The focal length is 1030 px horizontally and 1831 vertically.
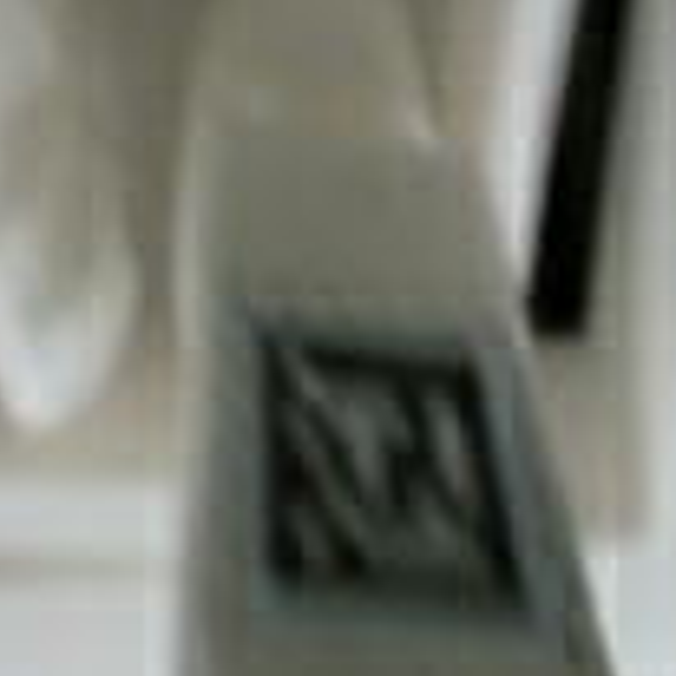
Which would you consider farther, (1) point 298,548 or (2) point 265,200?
(2) point 265,200

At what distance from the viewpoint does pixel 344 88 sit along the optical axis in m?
0.13

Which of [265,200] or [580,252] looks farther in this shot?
[580,252]

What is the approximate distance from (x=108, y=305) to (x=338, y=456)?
0.05 meters

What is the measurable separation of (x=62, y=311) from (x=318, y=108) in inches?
1.37

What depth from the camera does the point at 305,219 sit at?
107 millimetres

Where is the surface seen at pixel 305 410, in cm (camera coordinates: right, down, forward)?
(-0.3, 0.4, 9.3)

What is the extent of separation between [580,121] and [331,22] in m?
0.04

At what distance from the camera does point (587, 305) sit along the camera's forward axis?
16.3cm

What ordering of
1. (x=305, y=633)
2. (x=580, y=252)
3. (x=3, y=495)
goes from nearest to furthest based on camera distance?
1. (x=305, y=633)
2. (x=3, y=495)
3. (x=580, y=252)

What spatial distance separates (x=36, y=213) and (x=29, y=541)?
0.103 feet

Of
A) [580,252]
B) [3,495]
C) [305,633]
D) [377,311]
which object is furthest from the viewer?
[580,252]

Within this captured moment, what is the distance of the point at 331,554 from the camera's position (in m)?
0.08

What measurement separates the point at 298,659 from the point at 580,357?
92 mm

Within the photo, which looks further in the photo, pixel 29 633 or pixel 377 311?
pixel 29 633

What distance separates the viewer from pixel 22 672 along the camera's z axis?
13.8 centimetres

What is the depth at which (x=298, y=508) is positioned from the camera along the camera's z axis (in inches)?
3.40

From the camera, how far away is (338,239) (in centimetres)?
10.6

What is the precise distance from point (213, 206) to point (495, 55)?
1.73 inches

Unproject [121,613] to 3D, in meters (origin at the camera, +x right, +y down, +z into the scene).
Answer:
(-0.029, 0.021, 0.137)

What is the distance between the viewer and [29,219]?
112 millimetres

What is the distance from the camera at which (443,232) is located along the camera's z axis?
0.11 m

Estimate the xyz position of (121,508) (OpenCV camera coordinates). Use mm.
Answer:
(-28, 13, 133)
